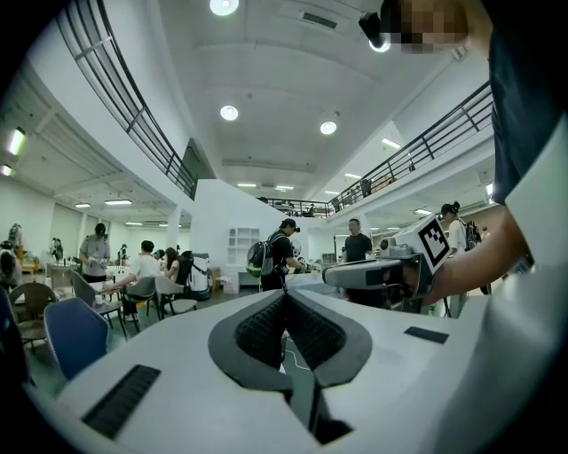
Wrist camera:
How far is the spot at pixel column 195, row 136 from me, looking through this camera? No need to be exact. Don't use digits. three hundred ninety centimetres
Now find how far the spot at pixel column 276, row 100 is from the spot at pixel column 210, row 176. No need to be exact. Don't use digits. five hundred fifty-eight centimetres
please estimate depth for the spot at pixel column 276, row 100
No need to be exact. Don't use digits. three hundred sixty-eight centimetres
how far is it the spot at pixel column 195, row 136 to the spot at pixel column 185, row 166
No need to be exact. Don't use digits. one hundred thirty-three centimetres
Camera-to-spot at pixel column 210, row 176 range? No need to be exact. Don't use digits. seven hundred eighteen centimetres
